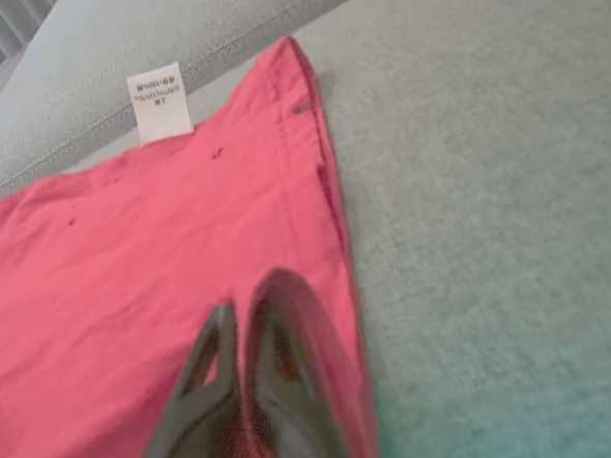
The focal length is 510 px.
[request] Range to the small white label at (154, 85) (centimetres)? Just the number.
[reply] 23.6
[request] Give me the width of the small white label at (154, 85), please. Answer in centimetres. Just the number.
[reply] 2.5
